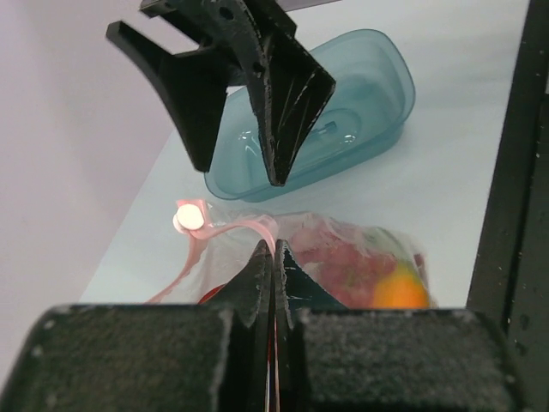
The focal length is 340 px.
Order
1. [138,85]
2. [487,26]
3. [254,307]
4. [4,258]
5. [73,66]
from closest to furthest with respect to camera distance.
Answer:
[254,307], [487,26], [4,258], [73,66], [138,85]

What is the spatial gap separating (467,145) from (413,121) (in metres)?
0.092

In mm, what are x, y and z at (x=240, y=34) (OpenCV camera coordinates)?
(-20, -94, 180)

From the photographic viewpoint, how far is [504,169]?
435 millimetres

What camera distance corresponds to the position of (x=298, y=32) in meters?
0.780

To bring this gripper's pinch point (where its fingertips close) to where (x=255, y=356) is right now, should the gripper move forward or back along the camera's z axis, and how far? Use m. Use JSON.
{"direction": "back", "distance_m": 0.096}

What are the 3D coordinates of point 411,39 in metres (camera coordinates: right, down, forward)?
(0.245, -0.308, 0.607)

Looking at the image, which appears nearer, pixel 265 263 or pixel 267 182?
pixel 265 263

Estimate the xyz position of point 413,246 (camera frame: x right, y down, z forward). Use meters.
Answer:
(0.180, 0.050, 0.443)

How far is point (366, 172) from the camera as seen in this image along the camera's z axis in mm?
525

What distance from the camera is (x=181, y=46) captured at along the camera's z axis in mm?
837

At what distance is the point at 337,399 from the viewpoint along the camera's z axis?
30 mm

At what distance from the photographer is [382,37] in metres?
0.524

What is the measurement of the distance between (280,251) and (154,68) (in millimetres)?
183

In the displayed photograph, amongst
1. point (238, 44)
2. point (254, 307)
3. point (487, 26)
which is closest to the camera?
point (254, 307)

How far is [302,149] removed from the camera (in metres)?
0.601

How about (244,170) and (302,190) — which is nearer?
(302,190)

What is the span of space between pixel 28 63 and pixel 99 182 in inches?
9.61

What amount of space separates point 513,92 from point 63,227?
0.818 m

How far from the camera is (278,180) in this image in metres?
0.230

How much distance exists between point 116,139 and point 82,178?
0.363 ft

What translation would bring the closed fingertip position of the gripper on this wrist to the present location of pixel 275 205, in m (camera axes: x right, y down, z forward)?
(-0.001, -0.023, 0.430)

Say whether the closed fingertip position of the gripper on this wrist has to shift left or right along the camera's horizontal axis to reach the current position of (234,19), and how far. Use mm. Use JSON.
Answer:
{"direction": "left", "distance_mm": 21}

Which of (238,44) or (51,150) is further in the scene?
(51,150)

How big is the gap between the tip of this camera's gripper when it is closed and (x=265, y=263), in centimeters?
3.3

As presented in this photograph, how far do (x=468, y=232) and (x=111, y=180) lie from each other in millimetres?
689

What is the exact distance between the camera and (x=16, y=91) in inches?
22.79
